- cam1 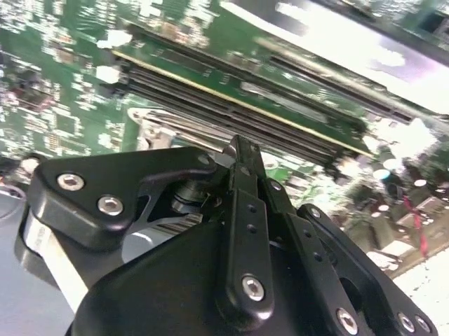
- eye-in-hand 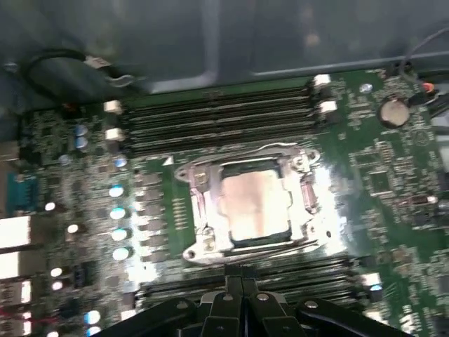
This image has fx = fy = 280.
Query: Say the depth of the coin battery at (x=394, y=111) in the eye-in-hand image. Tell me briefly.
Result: Looks like 20.4 cm.
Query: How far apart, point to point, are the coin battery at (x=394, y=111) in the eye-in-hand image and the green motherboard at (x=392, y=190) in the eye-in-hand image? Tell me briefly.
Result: 5.8 cm or so.
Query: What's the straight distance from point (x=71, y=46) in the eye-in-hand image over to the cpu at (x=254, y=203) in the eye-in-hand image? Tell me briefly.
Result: Approximately 14.5 cm.
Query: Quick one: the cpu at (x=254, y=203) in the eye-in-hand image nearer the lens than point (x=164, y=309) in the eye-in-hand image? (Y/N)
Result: N.
